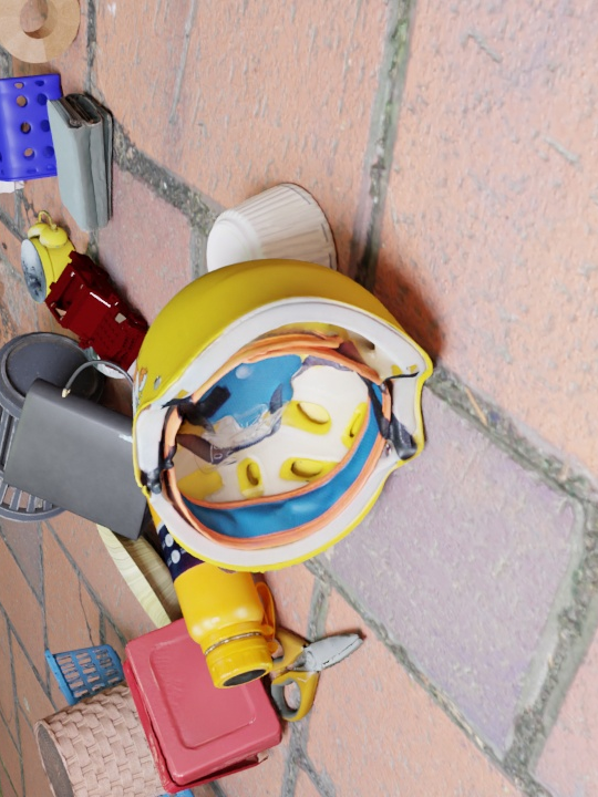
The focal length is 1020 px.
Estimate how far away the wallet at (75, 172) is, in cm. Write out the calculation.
Edge pixels: (75, 93), (96, 231)
Real size parallel to the image plane ≈ 15.3 cm
Size in the image = √((96 − 75)² + (231 − 93)²) = 140 px
Depth = focal length × real size / size in the image = 1020 × 15.3 / 140 = 111.5 cm
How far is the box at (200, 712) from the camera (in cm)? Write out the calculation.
Edge pixels: (176, 619), (230, 774)
Real size parallel to the image plane ≈ 17.4 cm
Size in the image = √((230 − 176)² + (774 − 619)²) = 164 px
Depth = focal length × real size / size in the image = 1020 × 17.4 / 164 = 108.2 cm
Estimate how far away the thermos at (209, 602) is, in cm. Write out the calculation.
Edge pixels: (157, 515), (218, 688)
Real size parallel to the image plane ≈ 18.1 cm
Size in the image = √((218 − 157)² + (688 − 515)²) = 183 px
Depth = focal length × real size / size in the image = 1020 × 18.1 / 183 = 100.9 cm
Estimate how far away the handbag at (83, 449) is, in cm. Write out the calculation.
Edge pixels: (10, 443), (146, 505)
Real size parallel to the image plane ≈ 17.0 cm
Size in the image = √((146 − 10)² + (505 − 443)²) = 149 px
Depth = focal length × real size / size in the image = 1020 × 17.0 / 149 = 116.4 cm
